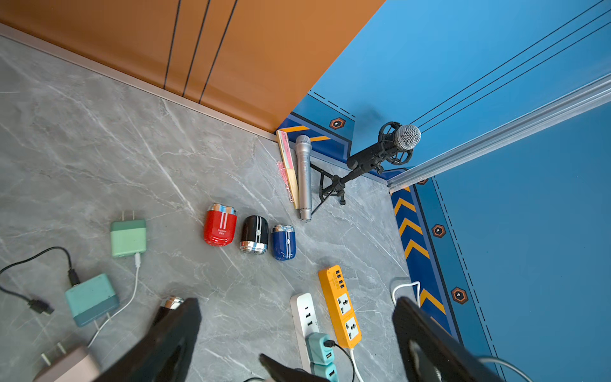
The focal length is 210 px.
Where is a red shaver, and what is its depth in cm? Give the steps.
Location: (220, 225)
Edges: (204, 223), (235, 227)
Size in the image = sqrt((235 - 204)**2 + (227 - 223)**2) = 31 px
True size ~ 5.4 cm
Distance = focal length * true size / size in the image = 210 * 5.4 / 31 = 36.6 cm
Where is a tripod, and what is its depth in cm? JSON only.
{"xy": [390, 148], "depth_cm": 48.8}
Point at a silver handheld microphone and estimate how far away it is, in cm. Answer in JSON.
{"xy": [303, 175], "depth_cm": 56.1}
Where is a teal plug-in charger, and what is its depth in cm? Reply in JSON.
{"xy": [319, 349], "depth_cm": 38.0}
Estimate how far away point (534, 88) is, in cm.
55.3
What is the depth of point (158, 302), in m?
0.322
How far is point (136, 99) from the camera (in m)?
0.409
